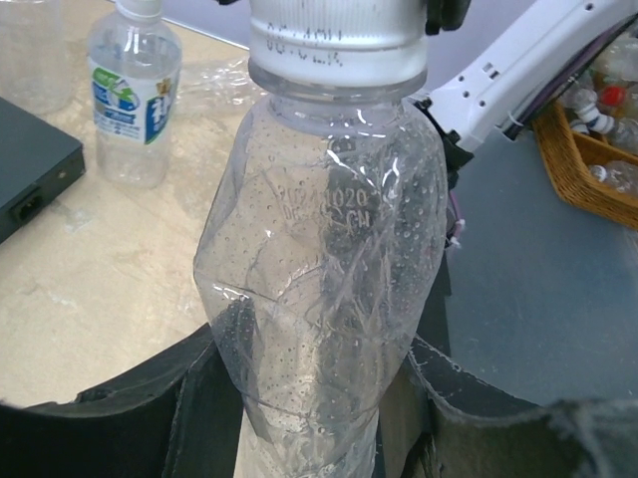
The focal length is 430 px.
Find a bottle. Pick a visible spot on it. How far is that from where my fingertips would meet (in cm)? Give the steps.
Where the fingertips would meet: pixel (314, 312), depth ~ 14.8 cm
Bottle: pixel (132, 44), depth ~ 32.4 cm
Forward = object depth - fingertip depth = 32.4 - 14.8 = 17.6 cm
Right of the fingertips ~ -14.7 cm
Down from the fingertips ~ -17.4 cm
Straight-line distance = sqrt(forward**2 + right**2 + down**2) = sqrt(17.6**2 + (-14.7)**2 + (-17.4)**2) = 28.8 cm
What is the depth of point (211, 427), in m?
0.094
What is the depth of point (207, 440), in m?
0.091
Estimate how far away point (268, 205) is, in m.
0.081
